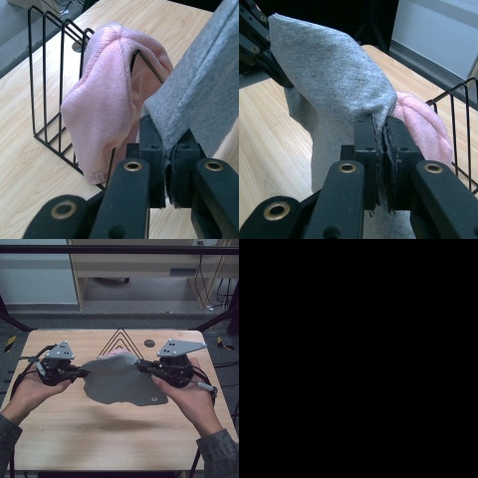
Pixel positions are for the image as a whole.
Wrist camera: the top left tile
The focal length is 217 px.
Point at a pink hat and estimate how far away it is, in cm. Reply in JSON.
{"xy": [111, 105], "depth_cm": 18.7}
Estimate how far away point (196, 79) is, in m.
0.091
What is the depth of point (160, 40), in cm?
47.7
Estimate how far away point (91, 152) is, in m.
0.226
